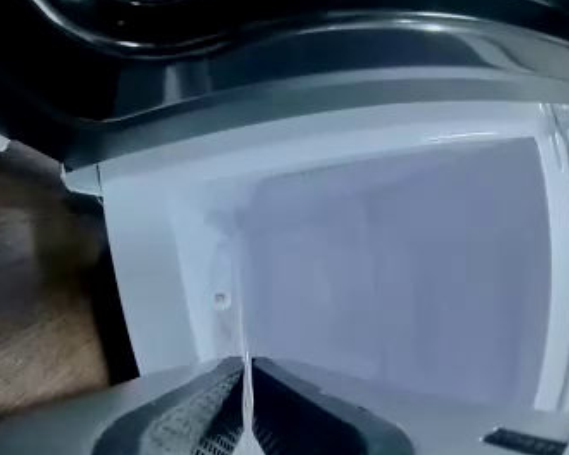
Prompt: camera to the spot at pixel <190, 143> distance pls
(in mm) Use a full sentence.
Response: The depth of the spot at pixel <190, 143> is 86 mm.

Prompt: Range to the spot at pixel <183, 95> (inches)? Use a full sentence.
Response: Relative to the camera, the spot at pixel <183, 95> sits at a depth of 2.3 in.

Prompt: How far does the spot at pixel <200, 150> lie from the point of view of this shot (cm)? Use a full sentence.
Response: The spot at pixel <200, 150> has a depth from the camera of 8.9 cm.

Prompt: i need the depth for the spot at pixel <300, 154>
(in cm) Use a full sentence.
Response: The spot at pixel <300, 154> lies at roughly 10.0 cm from the camera.

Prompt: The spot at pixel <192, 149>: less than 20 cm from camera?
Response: yep

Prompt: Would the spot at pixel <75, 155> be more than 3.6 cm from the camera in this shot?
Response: yep

